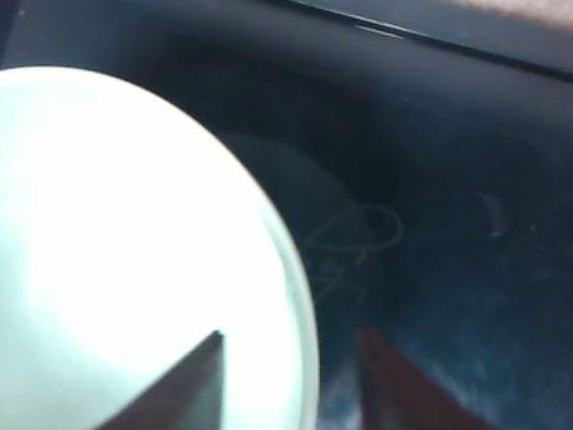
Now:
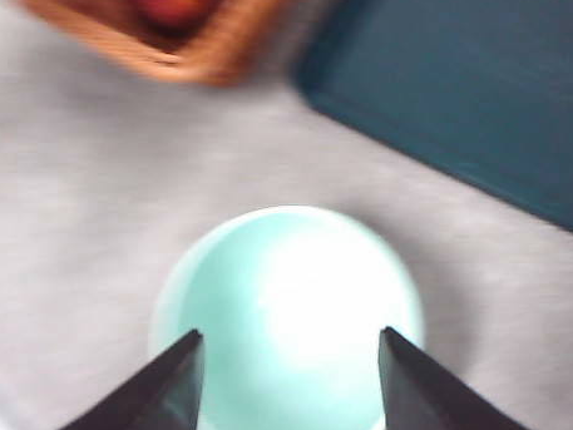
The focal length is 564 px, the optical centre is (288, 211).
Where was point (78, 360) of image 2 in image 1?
out of view
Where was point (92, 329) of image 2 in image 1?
out of view
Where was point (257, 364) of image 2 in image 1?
out of view
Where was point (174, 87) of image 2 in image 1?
out of view
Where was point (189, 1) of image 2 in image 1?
out of view
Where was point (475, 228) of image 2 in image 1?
out of view
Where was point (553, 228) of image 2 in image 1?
out of view
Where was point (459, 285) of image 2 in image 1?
out of view
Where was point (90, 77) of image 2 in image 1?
out of view
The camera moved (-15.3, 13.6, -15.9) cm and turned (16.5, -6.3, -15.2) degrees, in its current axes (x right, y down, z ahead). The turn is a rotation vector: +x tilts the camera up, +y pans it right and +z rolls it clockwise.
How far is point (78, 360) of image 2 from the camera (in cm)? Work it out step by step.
Same point in image 1: out of view, so can't triangulate
Depth ~ 34.1 cm
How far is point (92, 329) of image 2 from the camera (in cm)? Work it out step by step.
Same point in image 1: out of view, so can't triangulate
Depth ~ 34.6 cm
